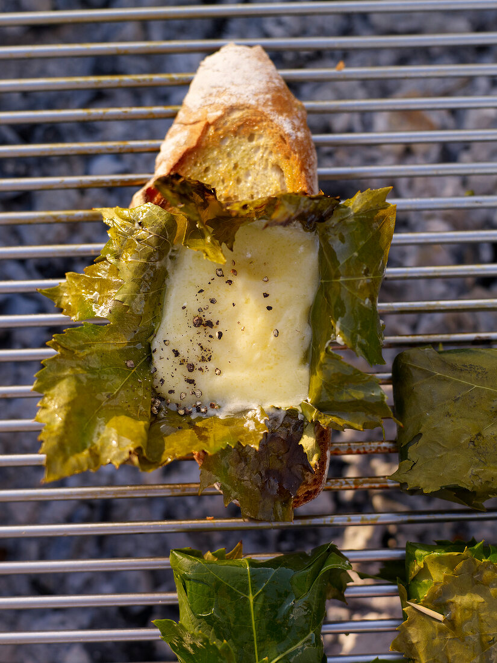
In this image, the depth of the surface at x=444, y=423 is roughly 10.0 in.
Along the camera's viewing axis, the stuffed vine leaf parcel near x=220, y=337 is 9.6 in out.
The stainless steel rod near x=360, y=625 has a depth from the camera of 10.9 in.
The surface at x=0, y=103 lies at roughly 12.3 in from the camera.
